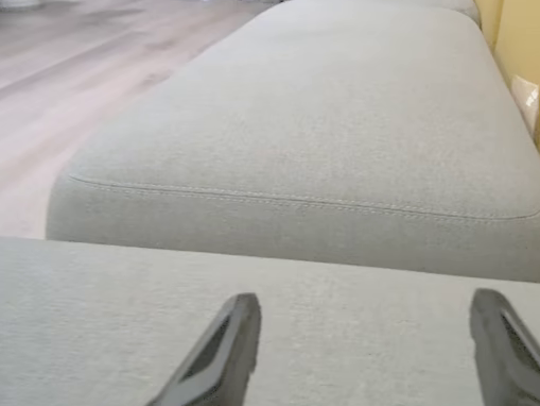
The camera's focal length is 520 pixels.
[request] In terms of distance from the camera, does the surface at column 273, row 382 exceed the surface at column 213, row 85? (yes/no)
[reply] No
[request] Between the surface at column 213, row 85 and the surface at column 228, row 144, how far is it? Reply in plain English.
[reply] Taking depth into account, the surface at column 228, row 144 and the surface at column 213, row 85 are 17.7 centimeters apart.
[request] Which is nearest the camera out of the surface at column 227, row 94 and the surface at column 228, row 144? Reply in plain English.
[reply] Checking the surface at column 227, row 94 against the surface at column 228, row 144, the one with less depth is the surface at column 228, row 144.
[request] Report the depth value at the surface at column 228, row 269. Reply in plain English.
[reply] In this image, the depth of the surface at column 228, row 269 is roughly 36.3 centimeters.
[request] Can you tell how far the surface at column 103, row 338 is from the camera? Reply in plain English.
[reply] From the viewpoint of this photo, the surface at column 103, row 338 is 28.5 centimeters away.
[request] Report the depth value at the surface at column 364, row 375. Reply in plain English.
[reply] The distance from the camera to the surface at column 364, row 375 comes out to 25.1 centimeters.
